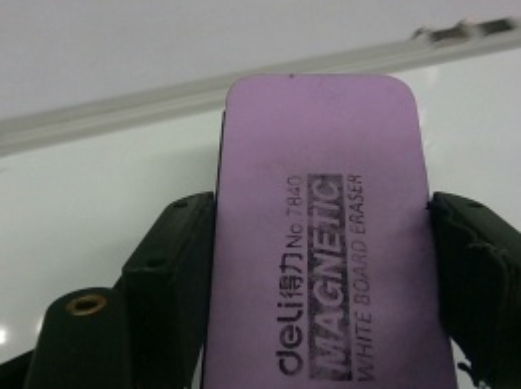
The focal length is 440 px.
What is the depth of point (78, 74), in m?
0.201
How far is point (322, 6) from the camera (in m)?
0.229
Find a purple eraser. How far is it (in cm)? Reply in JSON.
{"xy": [330, 378], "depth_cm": 7.7}
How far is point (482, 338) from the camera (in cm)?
7.2
